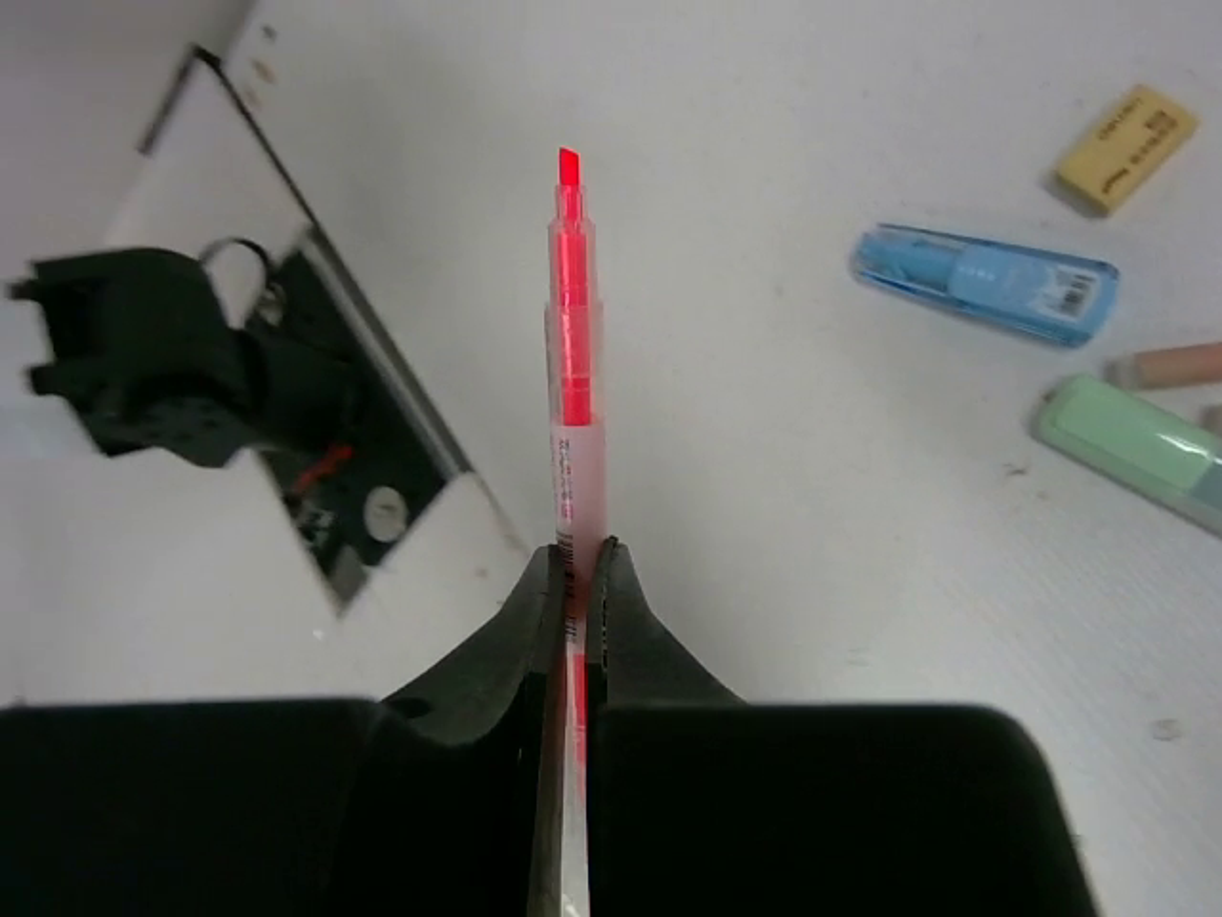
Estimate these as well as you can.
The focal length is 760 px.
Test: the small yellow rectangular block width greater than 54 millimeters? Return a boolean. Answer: false
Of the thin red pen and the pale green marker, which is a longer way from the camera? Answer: The pale green marker is deeper.
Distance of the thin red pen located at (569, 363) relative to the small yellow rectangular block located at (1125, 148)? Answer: approx 211 millimeters
